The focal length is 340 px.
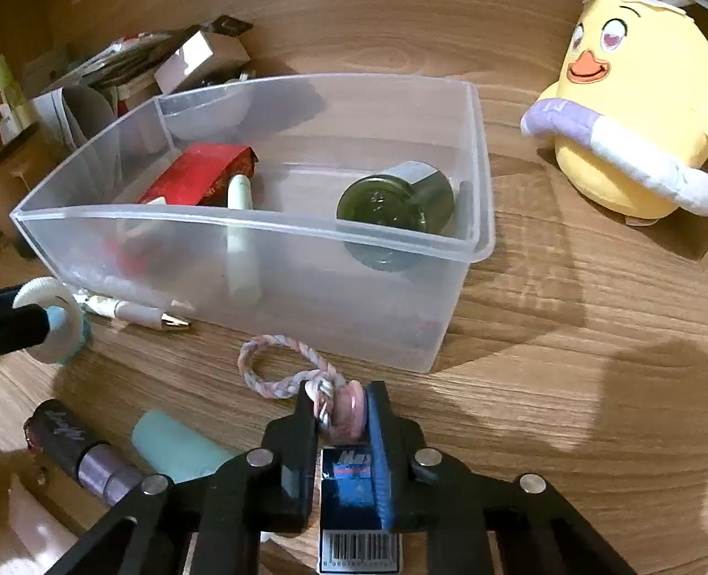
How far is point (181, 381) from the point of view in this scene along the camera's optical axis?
13.9 cm

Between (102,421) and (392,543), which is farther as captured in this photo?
(102,421)

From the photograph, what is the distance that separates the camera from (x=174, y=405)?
13.0 centimetres

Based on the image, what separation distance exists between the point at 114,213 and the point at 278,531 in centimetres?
11.8

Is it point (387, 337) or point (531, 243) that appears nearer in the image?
point (387, 337)

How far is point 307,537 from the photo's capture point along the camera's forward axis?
0.09m

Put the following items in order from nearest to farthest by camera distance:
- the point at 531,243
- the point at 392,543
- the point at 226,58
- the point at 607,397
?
the point at 392,543
the point at 607,397
the point at 531,243
the point at 226,58

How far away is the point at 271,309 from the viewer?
129 millimetres

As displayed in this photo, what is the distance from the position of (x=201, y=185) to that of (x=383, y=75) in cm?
13.7

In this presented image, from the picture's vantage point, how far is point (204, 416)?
0.13 meters

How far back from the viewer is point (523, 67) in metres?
0.24

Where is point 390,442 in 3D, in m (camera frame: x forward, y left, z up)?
(0.083, -0.010, -0.041)

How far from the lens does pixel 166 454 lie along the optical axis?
10.3 cm

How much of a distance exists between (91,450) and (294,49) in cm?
36.8

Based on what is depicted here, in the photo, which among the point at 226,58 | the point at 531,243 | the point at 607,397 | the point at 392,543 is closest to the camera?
the point at 392,543

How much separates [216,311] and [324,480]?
0.287 feet

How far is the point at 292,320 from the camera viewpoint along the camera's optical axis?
0.13m

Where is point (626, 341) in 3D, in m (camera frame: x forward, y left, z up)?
(0.134, -0.142, -0.025)

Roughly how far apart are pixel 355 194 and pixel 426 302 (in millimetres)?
61

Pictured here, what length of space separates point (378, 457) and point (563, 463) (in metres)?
0.08

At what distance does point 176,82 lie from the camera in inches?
10.01

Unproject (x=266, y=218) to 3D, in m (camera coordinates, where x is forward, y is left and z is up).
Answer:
(0.089, 0.024, 0.019)

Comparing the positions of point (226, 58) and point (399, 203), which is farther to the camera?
point (226, 58)
